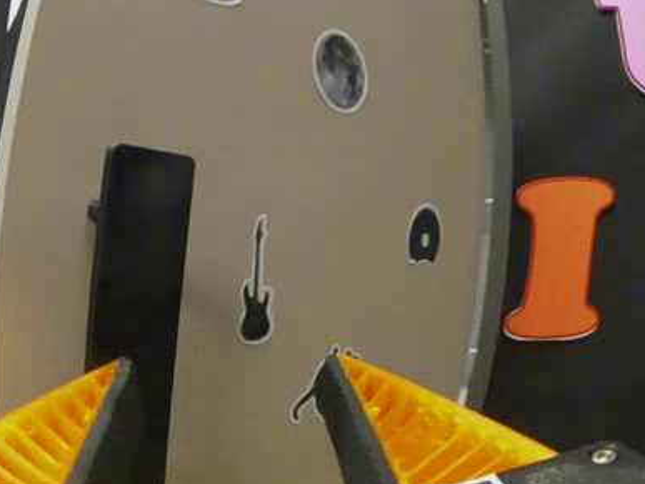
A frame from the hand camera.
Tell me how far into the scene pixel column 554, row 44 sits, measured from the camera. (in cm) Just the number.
79.8
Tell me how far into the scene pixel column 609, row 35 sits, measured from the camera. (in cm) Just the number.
76.1
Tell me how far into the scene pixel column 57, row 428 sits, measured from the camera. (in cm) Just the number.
11.3
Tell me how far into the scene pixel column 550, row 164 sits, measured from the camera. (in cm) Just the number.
82.0
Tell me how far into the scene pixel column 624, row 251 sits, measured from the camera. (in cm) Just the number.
78.0
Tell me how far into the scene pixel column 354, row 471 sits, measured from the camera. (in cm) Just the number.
12.0
